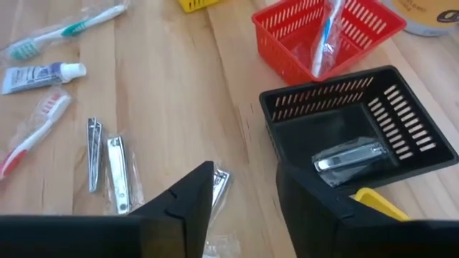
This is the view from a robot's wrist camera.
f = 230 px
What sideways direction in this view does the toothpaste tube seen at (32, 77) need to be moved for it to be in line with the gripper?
right
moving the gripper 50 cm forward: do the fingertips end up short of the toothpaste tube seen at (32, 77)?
no
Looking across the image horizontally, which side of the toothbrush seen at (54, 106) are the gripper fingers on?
right
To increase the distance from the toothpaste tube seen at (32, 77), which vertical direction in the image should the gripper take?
down
